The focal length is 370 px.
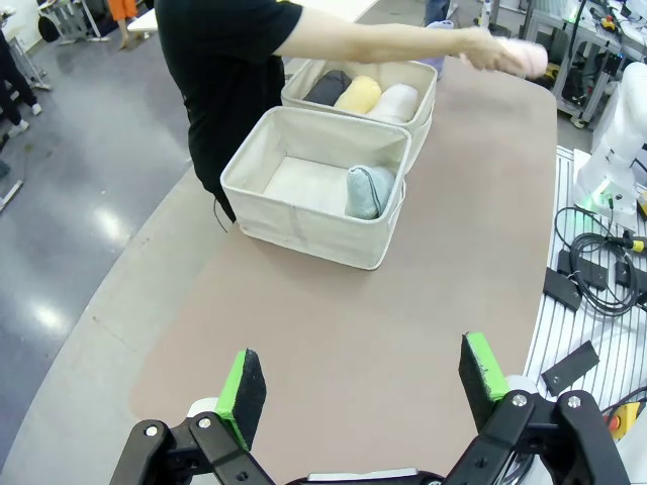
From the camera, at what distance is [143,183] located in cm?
201.7

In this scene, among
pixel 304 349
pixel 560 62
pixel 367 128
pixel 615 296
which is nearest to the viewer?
pixel 304 349

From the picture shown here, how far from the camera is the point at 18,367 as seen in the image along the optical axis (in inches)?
56.61

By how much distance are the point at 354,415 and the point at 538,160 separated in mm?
684

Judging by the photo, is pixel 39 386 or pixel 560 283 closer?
pixel 560 283

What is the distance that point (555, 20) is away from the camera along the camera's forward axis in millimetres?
1478

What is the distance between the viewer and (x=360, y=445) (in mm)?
490

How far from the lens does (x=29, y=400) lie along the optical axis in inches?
52.93

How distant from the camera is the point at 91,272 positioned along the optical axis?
1716 mm

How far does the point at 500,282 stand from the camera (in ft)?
1.972

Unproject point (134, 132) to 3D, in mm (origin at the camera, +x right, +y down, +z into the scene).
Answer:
(-1321, -802, 2289)

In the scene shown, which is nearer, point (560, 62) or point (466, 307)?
point (466, 307)

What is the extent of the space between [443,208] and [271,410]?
483 mm

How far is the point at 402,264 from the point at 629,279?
0.644m

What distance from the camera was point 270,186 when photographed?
743 millimetres

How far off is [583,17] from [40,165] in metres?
3.904

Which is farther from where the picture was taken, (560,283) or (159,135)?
(159,135)

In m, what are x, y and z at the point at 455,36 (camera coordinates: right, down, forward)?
(0.255, -0.398, 0.587)

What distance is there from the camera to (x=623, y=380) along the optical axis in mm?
593

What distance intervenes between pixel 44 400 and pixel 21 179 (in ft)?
6.165

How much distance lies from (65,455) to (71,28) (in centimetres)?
492.7

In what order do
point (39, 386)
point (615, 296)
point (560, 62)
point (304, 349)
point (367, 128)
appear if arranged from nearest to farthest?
point (304, 349) < point (367, 128) < point (615, 296) < point (39, 386) < point (560, 62)

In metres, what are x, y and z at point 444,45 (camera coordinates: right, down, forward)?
(0.230, -0.374, 0.589)
